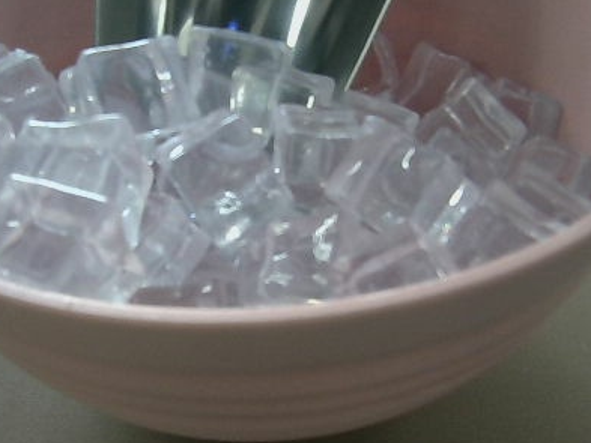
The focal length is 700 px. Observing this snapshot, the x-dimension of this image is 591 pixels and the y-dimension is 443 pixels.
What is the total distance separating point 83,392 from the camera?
0.470ft

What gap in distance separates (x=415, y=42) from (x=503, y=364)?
11.1cm

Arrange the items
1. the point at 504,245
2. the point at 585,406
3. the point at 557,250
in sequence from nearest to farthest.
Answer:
the point at 557,250, the point at 504,245, the point at 585,406

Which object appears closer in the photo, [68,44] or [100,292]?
[100,292]

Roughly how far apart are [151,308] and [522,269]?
2.38 inches

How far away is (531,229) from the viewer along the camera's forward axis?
0.484 feet

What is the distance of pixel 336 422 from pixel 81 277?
0.064 m

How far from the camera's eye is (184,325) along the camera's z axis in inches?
4.36

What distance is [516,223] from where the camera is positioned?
0.501ft

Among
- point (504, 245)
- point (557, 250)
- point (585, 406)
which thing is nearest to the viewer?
point (557, 250)

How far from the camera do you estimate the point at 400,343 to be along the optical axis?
0.123 meters

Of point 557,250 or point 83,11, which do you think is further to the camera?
point 83,11

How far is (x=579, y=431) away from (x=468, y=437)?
33 mm

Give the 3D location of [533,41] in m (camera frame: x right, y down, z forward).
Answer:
(0.072, -0.055, 0.224)

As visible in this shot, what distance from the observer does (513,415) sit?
0.216 meters

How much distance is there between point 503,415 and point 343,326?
123 mm

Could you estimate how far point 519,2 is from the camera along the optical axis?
0.738 ft

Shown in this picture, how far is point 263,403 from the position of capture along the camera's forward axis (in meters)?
0.132

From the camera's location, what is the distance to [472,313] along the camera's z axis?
0.411ft

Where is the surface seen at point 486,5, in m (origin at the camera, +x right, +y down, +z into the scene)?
(0.060, -0.068, 0.232)

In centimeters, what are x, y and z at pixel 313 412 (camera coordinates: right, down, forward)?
(0.4, 3.9, 14.1)

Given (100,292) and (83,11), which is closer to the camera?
(100,292)
